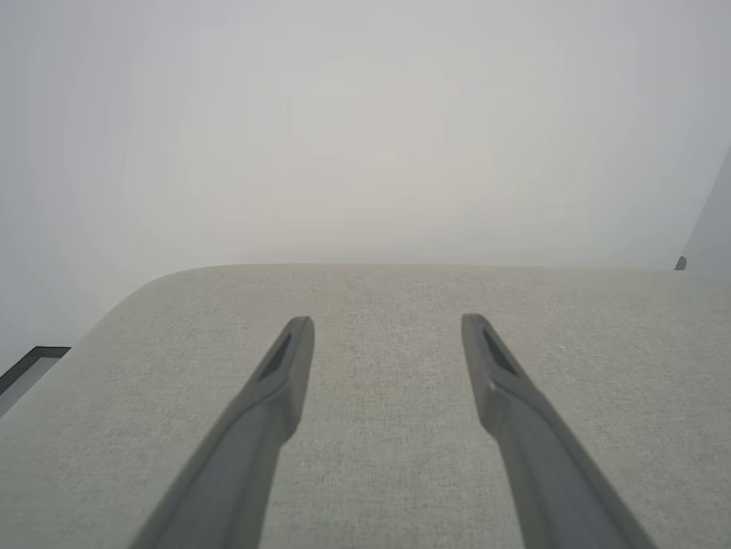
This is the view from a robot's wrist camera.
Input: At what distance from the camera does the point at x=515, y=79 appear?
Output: 54.7 cm
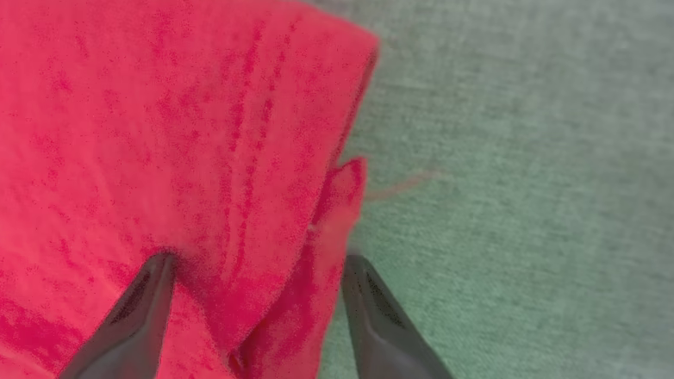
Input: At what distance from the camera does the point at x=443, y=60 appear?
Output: 9.0 cm
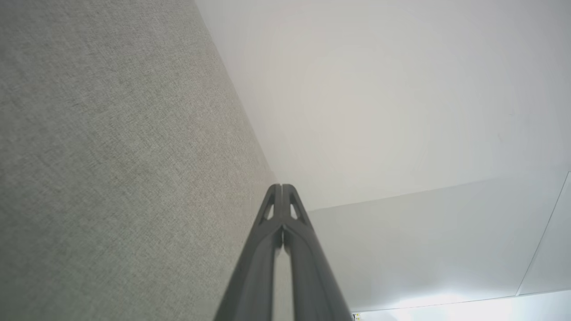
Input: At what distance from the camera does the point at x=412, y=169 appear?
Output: 66.8 cm
